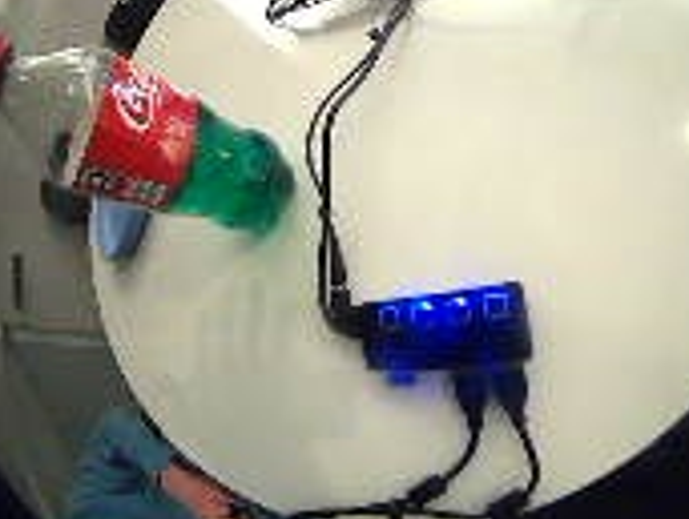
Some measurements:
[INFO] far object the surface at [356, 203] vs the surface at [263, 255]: The surface at [263, 255]
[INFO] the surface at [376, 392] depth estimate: 18 cm
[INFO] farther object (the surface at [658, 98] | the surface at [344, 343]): The surface at [344, 343]
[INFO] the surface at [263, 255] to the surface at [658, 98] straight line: 29 cm
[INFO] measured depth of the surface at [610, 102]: 11 cm
